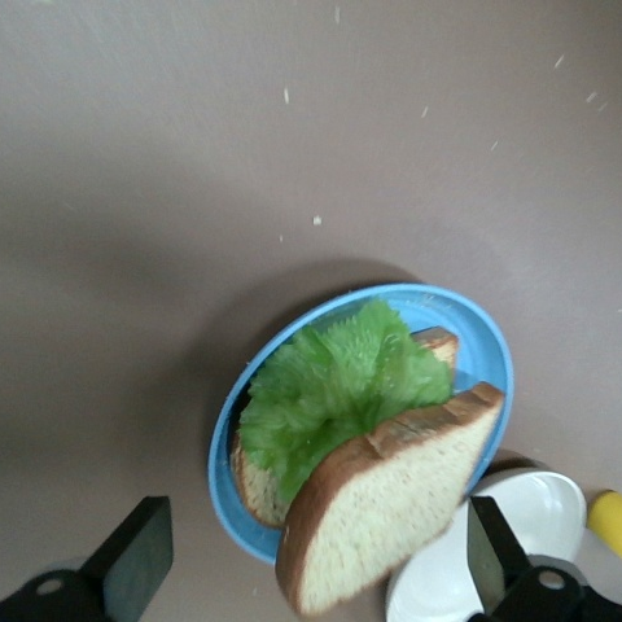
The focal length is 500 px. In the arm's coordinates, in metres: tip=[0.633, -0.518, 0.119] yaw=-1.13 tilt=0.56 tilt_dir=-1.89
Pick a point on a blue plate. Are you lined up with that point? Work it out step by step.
Blue plate: pixel (424, 305)
Going straight down, the gripper lands at: (234, 339)
Offset right in the image ≈ 0.110 m
Offset up in the image ≈ 0.003 m
Image right, in the arm's axes = (cos(yaw), sin(yaw)) = (cos(-1.13), sin(-1.13)) = (0.427, -0.904)
Image up, in the arm's axes = (-sin(yaw), cos(yaw)) = (0.904, 0.427)
Move = offset right × image right + offset up × image up = 0.110 × (0.427, -0.904) + 0.003 × (0.904, 0.427) = (0.050, -0.098) m
Goal = tip + move = (0.633, -0.518) + (0.050, -0.098) = (0.683, -0.616) m
Length of the move = √(0.050² + (-0.098)²) = 0.110 m
Lined up (within 0.02 m)? 0.110 ≥ 0.02, so no
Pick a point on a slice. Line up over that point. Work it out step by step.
Slice: pixel (388, 491)
Going straight down, the gripper lands at: (234, 339)
Offset right in the image ≈ 0.043 m
Offset up in the image ≈ -0.041 m
Image right, in the arm's axes = (cos(yaw), sin(yaw)) = (cos(-1.13), sin(-1.13)) = (0.427, -0.904)
Image up, in the arm's axes = (-sin(yaw), cos(yaw)) = (0.904, 0.427)
Move = offset right × image right + offset up × image up = 0.043 × (0.427, -0.904) + (-0.041) × (0.904, 0.427) = (-0.019, -0.056) m
Goal = tip + move = (0.633, -0.518) + (-0.019, -0.056) = (0.614, -0.574) m
Length of the move = √((-0.019)² + (-0.056)²) = 0.059 m
Lined up before moving (within 0.02 m)? 0.059 ≥ 0.02, so no
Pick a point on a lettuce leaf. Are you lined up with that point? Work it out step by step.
Lettuce leaf: pixel (341, 379)
Going straight down, the gripper lands at: (234, 339)
Offset right in the image ≈ 0.044 m
Offset up in the image ≈ -0.014 m
Image right, in the arm's axes = (cos(yaw), sin(yaw)) = (cos(-1.13), sin(-1.13)) = (0.427, -0.904)
Image up, in the arm's axes = (-sin(yaw), cos(yaw)) = (0.904, 0.427)
Move = offset right × image right + offset up × image up = 0.044 × (0.427, -0.904) + (-0.014) × (0.904, 0.427) = (0.006, -0.046) m
Goal = tip + move = (0.633, -0.518) + (0.006, -0.046) = (0.639, -0.564) m
Length of the move = √(0.006² + (-0.046)²) = 0.046 m
Lined up (within 0.02 m)? 0.046 ≥ 0.02, so no
